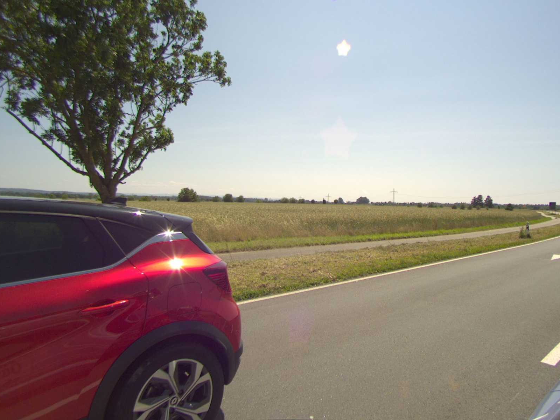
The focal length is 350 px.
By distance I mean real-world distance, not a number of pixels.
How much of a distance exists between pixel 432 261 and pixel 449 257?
1298mm

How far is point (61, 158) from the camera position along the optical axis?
1233 centimetres

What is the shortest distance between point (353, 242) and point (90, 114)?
12660 mm

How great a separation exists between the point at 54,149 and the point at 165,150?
3661 millimetres

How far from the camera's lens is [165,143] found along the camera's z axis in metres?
13.8

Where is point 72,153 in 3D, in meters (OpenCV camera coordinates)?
(-7.30, -1.94, 12.57)

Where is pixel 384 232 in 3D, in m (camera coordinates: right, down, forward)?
(6.89, 1.43, 22.47)

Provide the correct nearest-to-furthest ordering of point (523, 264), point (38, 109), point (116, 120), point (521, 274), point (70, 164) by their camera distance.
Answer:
point (521, 274) → point (523, 264) → point (116, 120) → point (70, 164) → point (38, 109)

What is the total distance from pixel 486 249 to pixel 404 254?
176 inches

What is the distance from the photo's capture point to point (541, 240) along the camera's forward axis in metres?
18.1

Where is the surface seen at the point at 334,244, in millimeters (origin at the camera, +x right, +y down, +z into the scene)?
(2642, 1613, 16734)

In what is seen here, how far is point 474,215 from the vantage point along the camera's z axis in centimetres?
3327

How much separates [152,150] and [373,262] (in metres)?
8.98

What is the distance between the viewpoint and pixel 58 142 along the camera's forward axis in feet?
39.9

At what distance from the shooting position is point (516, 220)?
43600 mm

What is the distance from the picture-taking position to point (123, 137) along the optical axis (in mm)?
13483

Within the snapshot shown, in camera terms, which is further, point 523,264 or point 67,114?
point 67,114

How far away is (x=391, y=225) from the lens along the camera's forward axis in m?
23.8

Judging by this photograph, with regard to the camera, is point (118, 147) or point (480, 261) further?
point (118, 147)

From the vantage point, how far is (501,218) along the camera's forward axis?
3828cm

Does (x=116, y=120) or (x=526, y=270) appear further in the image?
(x=116, y=120)

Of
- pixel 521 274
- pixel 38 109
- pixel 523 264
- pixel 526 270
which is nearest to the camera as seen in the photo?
pixel 521 274

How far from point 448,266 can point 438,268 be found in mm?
634
